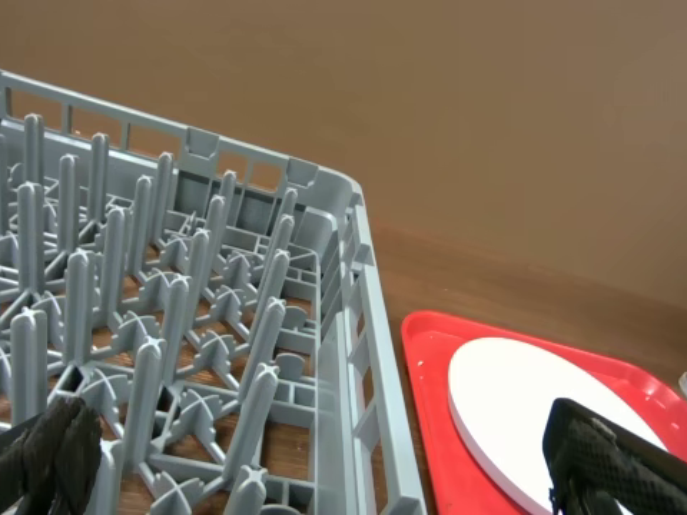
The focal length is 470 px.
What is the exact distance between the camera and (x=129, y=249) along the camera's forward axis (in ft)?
1.145

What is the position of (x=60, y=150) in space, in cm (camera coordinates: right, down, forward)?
(-25.3, -9.5, 40.2)

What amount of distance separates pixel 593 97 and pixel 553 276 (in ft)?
0.790

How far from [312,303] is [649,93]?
486 millimetres

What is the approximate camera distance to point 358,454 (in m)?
0.217

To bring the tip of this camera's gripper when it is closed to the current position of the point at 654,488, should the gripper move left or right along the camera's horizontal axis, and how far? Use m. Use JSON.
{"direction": "right", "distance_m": 0.049}

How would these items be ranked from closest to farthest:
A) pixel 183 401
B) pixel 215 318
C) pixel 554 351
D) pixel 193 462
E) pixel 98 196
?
pixel 193 462, pixel 183 401, pixel 215 318, pixel 98 196, pixel 554 351

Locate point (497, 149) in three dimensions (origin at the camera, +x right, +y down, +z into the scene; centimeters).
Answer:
(19.4, -13.7, 59.5)

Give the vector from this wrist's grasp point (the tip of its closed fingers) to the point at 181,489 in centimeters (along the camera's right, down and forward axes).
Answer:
(-6.7, 7.0, 10.7)

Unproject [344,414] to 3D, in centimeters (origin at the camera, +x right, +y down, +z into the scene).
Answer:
(0.0, 8.3, 24.5)

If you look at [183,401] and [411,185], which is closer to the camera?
[183,401]

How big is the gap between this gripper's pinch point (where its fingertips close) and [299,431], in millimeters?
216

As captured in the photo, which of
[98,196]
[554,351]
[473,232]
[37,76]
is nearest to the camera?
[98,196]

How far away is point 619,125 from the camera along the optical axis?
1.921 ft

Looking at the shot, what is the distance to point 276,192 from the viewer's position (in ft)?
1.431

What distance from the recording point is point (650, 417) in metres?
0.443

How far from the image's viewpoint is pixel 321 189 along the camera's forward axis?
439 millimetres

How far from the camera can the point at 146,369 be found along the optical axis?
0.202 m

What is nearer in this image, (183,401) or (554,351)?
(183,401)

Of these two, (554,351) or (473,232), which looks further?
(473,232)

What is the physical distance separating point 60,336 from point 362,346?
0.183 m

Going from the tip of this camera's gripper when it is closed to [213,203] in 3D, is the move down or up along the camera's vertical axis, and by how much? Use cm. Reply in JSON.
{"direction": "up", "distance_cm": 7.3}

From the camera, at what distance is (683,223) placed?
2.157 feet

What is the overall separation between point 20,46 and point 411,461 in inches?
23.89

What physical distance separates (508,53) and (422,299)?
301 millimetres

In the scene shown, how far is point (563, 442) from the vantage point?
0.090 m

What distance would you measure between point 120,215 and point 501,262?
0.517m
